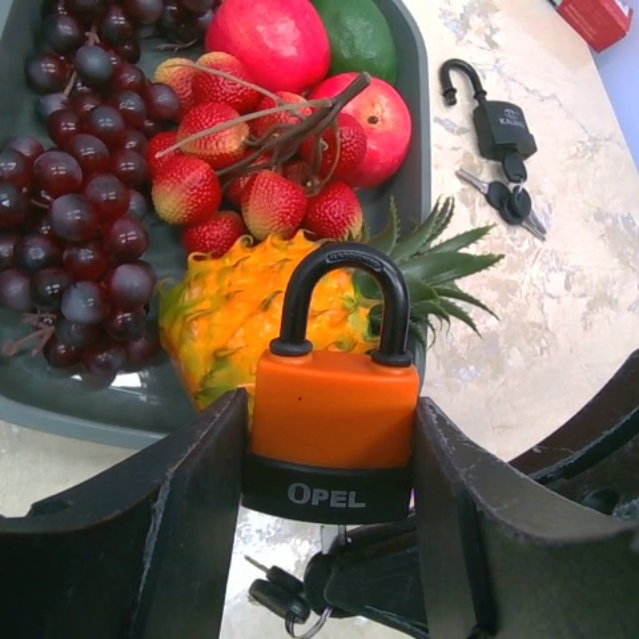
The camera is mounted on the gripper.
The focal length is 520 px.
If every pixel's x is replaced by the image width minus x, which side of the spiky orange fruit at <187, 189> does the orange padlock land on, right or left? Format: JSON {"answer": "left"}
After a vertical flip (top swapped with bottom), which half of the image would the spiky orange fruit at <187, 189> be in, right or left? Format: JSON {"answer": "left"}
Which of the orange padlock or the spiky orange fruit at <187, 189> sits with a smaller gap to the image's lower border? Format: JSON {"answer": "the orange padlock"}
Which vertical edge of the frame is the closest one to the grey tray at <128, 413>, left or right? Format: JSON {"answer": "left"}
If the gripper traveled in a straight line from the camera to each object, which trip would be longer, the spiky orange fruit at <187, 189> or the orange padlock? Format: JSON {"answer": "the spiky orange fruit"}
